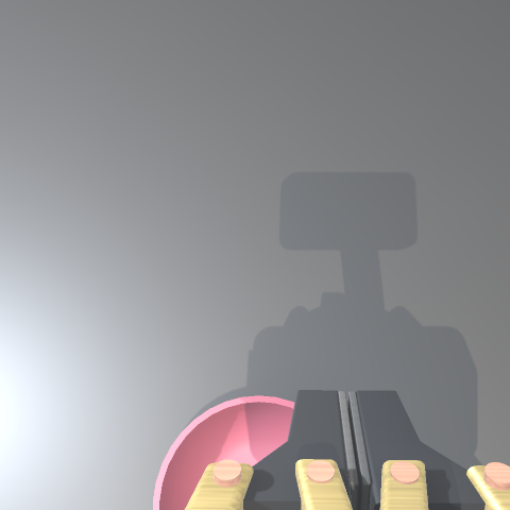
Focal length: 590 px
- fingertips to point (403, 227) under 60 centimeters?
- Yes
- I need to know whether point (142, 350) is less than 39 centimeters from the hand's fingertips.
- Yes
